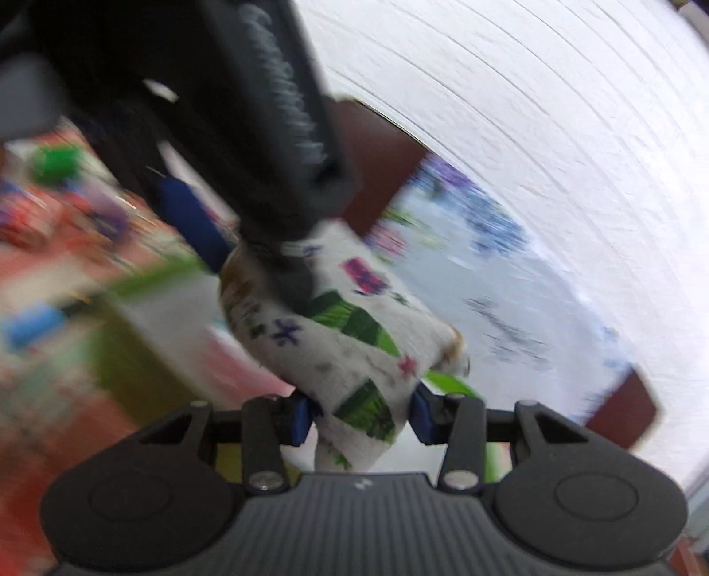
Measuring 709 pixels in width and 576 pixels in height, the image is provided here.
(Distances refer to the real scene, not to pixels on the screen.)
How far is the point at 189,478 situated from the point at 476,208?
39.4 centimetres

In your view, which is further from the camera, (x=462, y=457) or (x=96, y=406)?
(x=96, y=406)

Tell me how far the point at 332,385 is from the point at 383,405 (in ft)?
0.067

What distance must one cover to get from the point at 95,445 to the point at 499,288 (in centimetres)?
42.5

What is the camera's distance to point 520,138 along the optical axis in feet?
1.127

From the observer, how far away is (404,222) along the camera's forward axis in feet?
1.271

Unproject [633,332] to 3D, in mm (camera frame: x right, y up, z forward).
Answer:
(397, -37, 365)

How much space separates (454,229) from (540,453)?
34.9 centimetres

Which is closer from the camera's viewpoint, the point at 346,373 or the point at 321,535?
the point at 321,535

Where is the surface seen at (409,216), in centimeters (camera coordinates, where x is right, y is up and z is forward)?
(5.5, 11.0, 38.4)

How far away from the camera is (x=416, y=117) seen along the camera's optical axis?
367 millimetres

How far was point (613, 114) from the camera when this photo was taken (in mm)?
296

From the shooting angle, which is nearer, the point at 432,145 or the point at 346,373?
the point at 346,373

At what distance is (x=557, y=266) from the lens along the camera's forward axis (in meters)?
0.372

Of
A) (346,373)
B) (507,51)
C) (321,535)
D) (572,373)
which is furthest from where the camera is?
(572,373)

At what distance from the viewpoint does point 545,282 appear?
0.377m

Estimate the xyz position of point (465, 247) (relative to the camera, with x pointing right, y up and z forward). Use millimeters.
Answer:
(123, 73, 381)

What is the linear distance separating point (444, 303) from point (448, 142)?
20.5 centimetres

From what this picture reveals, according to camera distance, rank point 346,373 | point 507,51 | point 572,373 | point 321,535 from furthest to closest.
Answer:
1. point 572,373
2. point 507,51
3. point 346,373
4. point 321,535

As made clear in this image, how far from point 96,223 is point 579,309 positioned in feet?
1.982

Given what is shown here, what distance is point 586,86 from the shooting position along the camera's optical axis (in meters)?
0.297

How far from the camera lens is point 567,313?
1.248ft

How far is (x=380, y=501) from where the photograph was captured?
0.051 m
